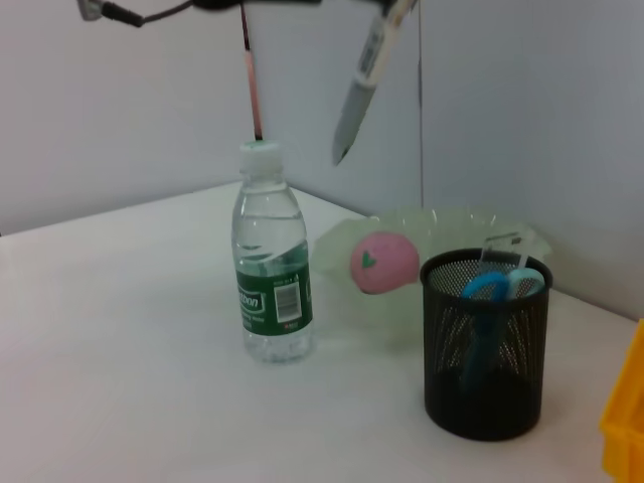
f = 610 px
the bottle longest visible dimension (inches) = 7.1
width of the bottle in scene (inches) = 2.2
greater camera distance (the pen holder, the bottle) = bottle
